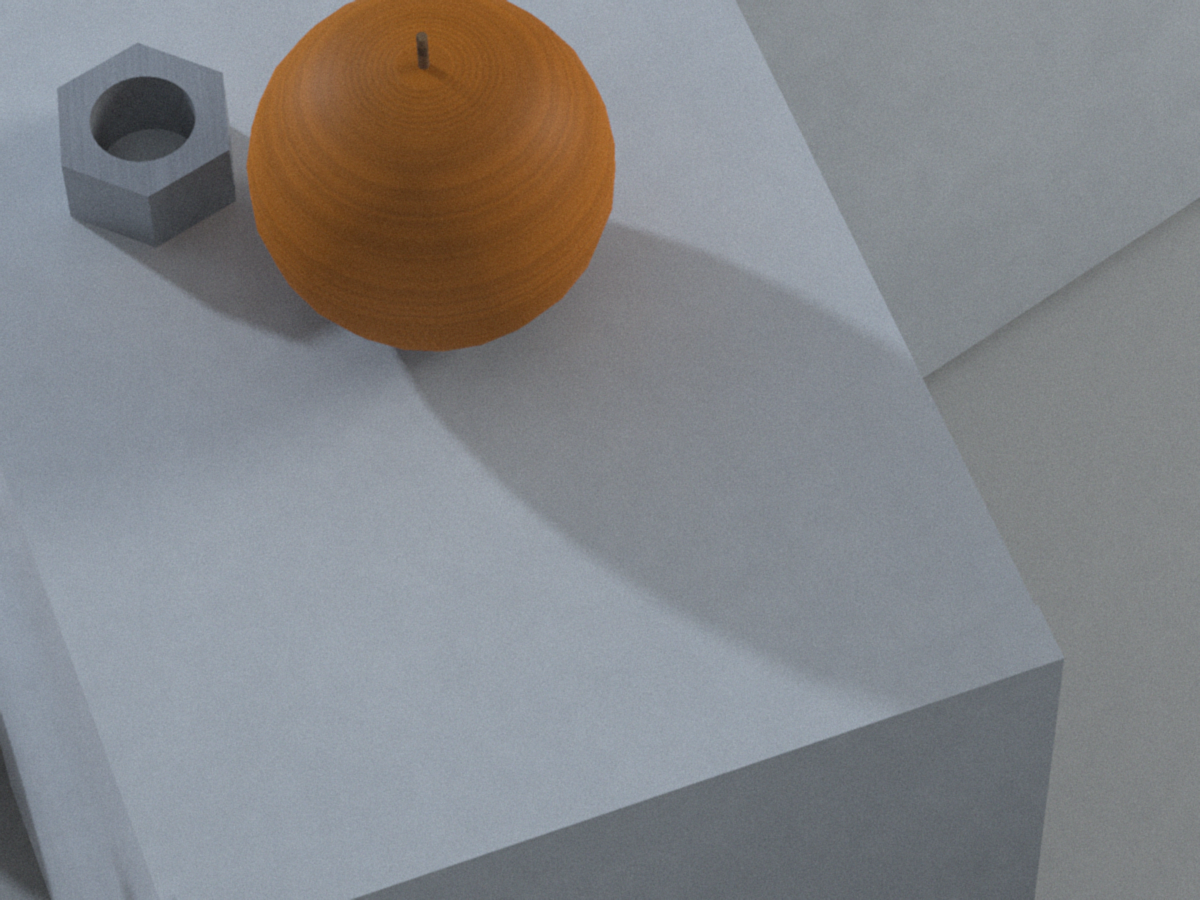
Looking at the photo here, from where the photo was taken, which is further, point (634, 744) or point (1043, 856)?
point (1043, 856)

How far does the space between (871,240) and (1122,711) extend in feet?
0.559

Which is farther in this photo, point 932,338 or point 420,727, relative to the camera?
point 932,338

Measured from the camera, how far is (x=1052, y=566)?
1.587 metres

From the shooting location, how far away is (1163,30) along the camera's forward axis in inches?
61.27

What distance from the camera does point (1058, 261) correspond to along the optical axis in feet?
5.335

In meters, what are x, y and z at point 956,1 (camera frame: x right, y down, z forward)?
(0.105, -0.133, 1.457)

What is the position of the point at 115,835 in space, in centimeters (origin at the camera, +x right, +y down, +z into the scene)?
(-11.0, 8.8, 112.4)

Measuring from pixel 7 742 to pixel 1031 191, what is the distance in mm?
372

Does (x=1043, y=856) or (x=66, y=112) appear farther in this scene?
(x=1043, y=856)

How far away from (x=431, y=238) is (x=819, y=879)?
176mm

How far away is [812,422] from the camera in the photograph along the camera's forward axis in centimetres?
111.1

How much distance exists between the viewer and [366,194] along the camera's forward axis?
3.498 feet

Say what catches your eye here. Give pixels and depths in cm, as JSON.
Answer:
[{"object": "nut", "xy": [134, 106], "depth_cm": 115.0}]

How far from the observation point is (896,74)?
4.807ft

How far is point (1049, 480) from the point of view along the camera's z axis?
5.263 feet

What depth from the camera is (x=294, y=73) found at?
108.4 cm

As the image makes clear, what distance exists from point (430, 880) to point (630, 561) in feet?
0.291
